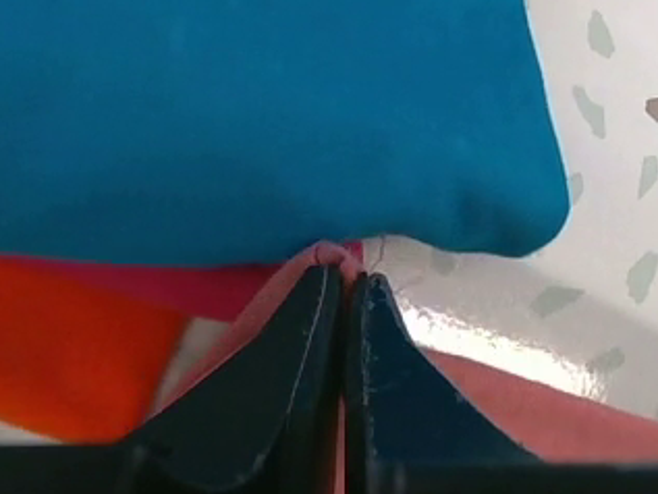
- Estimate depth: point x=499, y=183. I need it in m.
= 0.167
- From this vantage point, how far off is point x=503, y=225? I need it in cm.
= 17.2
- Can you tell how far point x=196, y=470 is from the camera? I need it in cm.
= 6.9
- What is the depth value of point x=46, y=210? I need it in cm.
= 14.8
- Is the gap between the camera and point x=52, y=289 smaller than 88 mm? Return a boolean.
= false
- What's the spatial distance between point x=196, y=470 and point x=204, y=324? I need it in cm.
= 15.5
